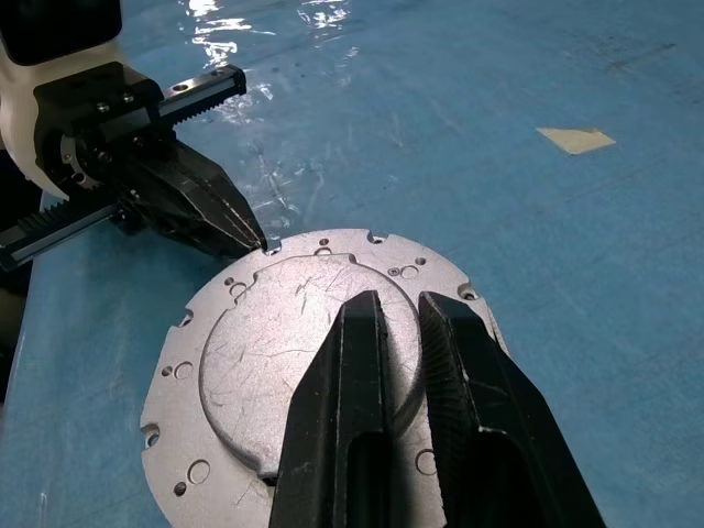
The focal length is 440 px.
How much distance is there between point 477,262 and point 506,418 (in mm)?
129

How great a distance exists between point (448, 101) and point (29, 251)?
236 millimetres

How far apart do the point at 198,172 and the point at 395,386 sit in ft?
0.35

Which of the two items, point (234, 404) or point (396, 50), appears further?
point (396, 50)

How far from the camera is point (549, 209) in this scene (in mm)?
199

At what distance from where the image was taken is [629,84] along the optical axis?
10.26 inches

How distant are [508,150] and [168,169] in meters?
0.17

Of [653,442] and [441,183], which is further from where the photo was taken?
[441,183]

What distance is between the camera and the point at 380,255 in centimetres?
12.4

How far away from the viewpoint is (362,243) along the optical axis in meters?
0.13

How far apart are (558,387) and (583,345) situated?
0.02 metres

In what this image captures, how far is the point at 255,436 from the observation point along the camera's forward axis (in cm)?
8.9

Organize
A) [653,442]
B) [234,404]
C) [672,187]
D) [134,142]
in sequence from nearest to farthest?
[234,404] < [653,442] < [134,142] < [672,187]

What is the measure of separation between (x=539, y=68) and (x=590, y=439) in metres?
0.25

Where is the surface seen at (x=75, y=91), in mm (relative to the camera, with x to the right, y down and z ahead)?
(-104, -67, 164)

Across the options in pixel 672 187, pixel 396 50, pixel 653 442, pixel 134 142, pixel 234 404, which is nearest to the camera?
pixel 234 404

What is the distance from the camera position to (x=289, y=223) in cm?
21.8

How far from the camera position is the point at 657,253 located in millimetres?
176

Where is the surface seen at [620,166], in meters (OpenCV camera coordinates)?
(0.134, -0.049, 0.211)

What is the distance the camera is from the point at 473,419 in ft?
0.20

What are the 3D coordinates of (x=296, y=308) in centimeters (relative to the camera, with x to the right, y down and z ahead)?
(-1.3, 1.1, 11.0)

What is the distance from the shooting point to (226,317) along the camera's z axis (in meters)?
0.11

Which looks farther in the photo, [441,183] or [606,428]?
[441,183]
